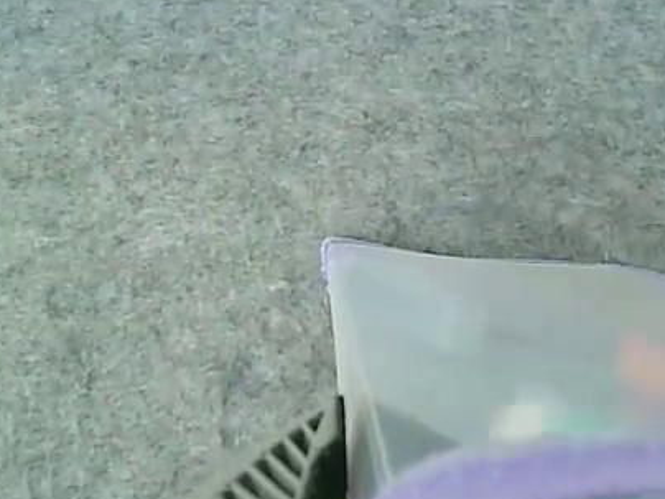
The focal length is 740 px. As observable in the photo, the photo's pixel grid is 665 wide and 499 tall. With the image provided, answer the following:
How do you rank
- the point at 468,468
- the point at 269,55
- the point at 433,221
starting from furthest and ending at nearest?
the point at 269,55
the point at 433,221
the point at 468,468

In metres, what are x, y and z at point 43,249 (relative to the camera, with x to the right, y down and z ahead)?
(-0.112, 0.001, 0.306)

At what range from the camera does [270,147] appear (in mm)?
314

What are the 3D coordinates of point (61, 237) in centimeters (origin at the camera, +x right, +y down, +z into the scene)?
(-10.6, -0.4, 30.7)

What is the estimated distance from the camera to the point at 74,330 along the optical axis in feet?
0.96

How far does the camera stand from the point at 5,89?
1.090 ft

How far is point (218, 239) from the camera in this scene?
302 millimetres

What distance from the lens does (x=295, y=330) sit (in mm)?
286

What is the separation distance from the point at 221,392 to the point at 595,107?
0.631ft

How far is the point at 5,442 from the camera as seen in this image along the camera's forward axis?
0.28 meters

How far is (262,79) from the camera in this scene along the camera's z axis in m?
0.33

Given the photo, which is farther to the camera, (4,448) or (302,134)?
(302,134)

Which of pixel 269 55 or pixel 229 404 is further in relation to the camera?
pixel 269 55

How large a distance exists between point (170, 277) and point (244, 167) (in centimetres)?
5.4

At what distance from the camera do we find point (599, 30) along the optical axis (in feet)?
1.06

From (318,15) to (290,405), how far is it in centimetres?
17.1

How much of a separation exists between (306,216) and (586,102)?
0.13 m
